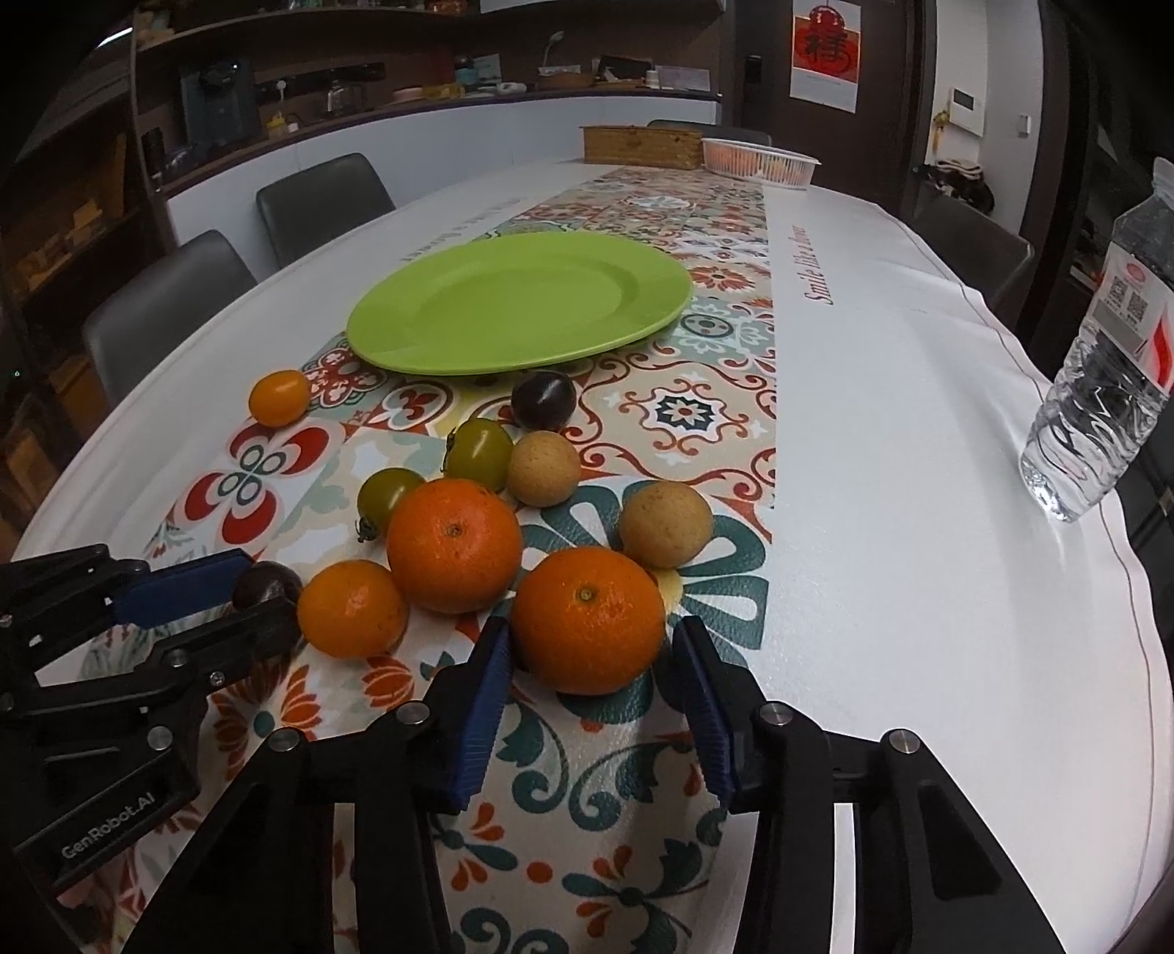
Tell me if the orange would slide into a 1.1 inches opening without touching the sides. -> no
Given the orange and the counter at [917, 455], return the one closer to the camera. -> the orange
